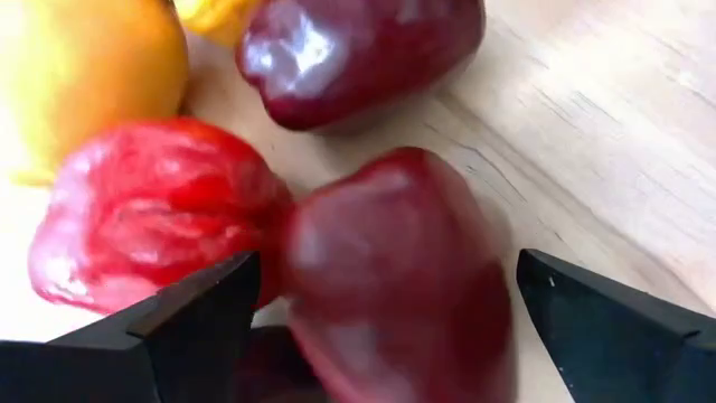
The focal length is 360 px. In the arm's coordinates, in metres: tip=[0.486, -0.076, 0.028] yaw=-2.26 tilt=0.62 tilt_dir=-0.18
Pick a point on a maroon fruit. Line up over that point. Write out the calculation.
Maroon fruit: pixel (392, 281)
Where the gripper would land: (393, 267)
Gap right in the picture ≈ 0.005 m
Gap up in the picture ≈ -0.004 m
Picture right, in the arm's axes = (cos(yaw), sin(yaw)) = (cos(-2.26), sin(-2.26)) = (-0.636, -0.772)
Picture up, in the arm's axes = (-sin(yaw), cos(yaw)) = (0.772, -0.636)
Move = gap right × picture right + gap up × picture up = 0.005 × (-0.636, -0.772) + (-0.004) × (0.772, -0.636) = (-0.006, -0.001) m
New position = tip + move = (0.486, -0.076) + (-0.006, -0.001) = (0.480, -0.077) m
Distance to move = √((-0.006)² + (-0.001)²) = 0.006 m
Lined up before moving (within 0.02 m)? 0.006 < 0.02, so yes
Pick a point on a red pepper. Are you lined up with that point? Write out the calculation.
Red pepper: pixel (147, 213)
Where the gripper would land: (393, 267)
Gap right in the picture ≈ -0.061 m
Gap up in the picture ≈ 0.014 m
Picture right, in the arm's axes = (cos(yaw), sin(yaw)) = (cos(-2.26), sin(-2.26)) = (-0.636, -0.772)
Picture up, in the arm's axes = (-sin(yaw), cos(yaw)) = (0.772, -0.636)
Move = gap right × picture right + gap up × picture up = -0.061 × (-0.636, -0.772) + 0.014 × (0.772, -0.636) = (0.050, 0.038) m
New position = tip + move = (0.486, -0.076) + (0.050, 0.038) = (0.536, -0.038) m
Distance to move = √(0.050² + 0.038²) = 0.063 m
Lined up (within 0.02 m)? 0.063 ≥ 0.02, so no
